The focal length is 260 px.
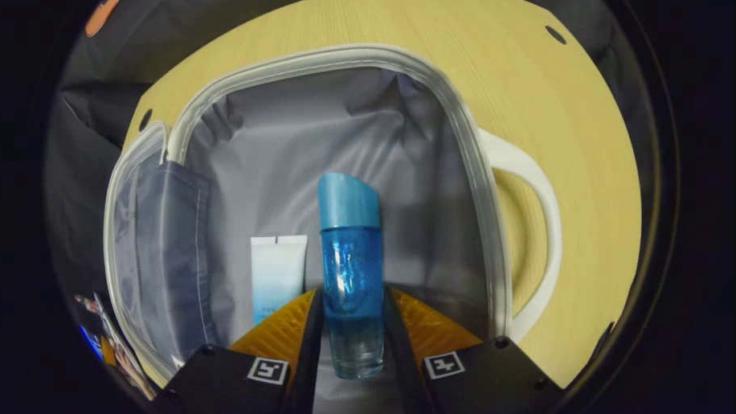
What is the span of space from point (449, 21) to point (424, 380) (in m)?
0.40

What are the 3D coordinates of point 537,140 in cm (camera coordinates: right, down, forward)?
(16.8, -7.2, 21.3)

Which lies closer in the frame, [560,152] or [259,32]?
[560,152]

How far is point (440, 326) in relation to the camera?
99 millimetres

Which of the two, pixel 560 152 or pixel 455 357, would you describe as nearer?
pixel 455 357

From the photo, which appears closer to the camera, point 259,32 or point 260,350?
point 260,350

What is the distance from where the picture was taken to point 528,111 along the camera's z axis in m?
0.22

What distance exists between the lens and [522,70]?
22.4 centimetres

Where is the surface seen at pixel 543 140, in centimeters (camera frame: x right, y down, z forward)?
(17.5, -7.3, 21.1)

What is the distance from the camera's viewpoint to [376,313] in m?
0.14

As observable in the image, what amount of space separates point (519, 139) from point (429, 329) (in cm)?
21.2

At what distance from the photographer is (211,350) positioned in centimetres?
6.7

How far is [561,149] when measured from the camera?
0.21m

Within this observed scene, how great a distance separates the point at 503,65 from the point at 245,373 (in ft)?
1.15

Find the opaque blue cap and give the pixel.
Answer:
(349, 202)

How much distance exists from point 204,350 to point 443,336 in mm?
91

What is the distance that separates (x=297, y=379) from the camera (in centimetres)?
6.5

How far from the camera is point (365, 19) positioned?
269 mm

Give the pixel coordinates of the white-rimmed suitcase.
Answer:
(461, 133)
